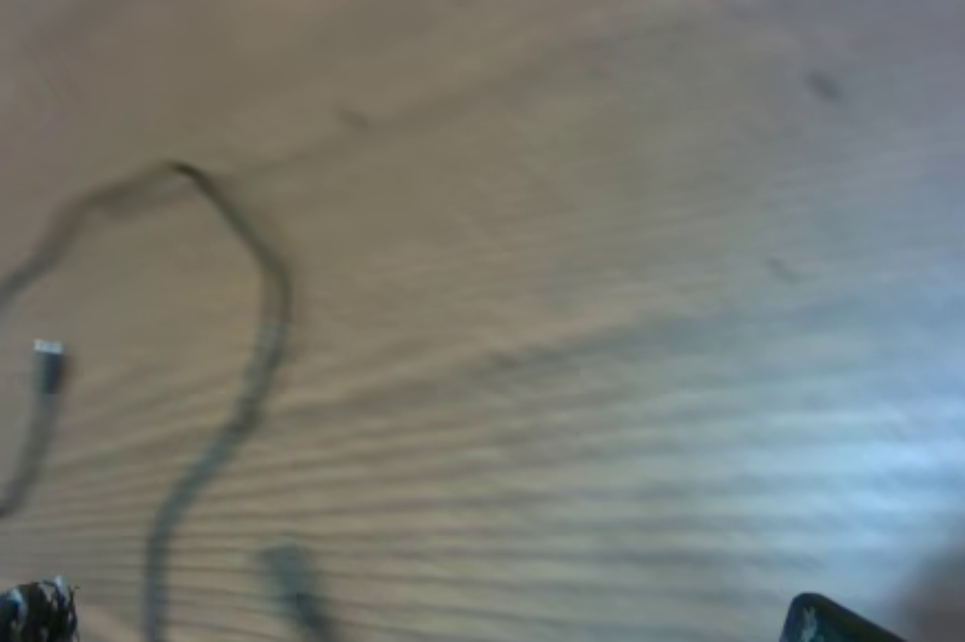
The left/right displacement of the small plug relative to the tool tip is 23cm to the left.
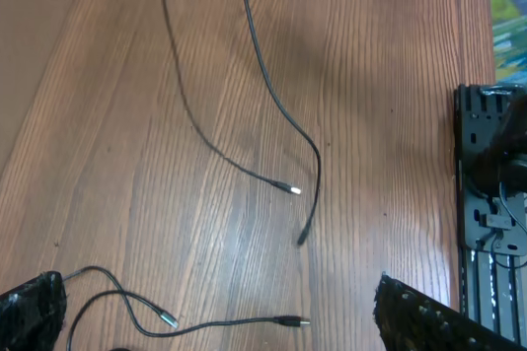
The left/right displacement of the small plug at (290, 320) relative to the tool tip is 9cm to the right.
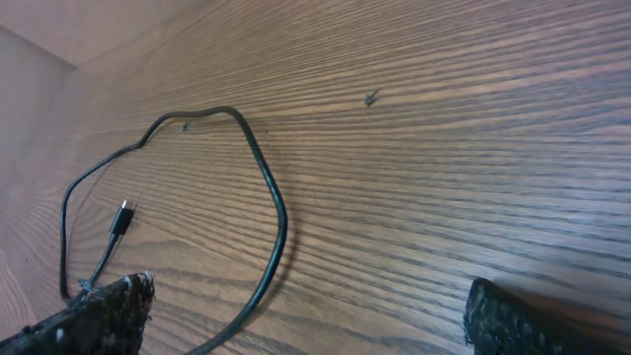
The left/right displacement of the small plug at (123, 216) relative to the tool tip is 17cm to the left.
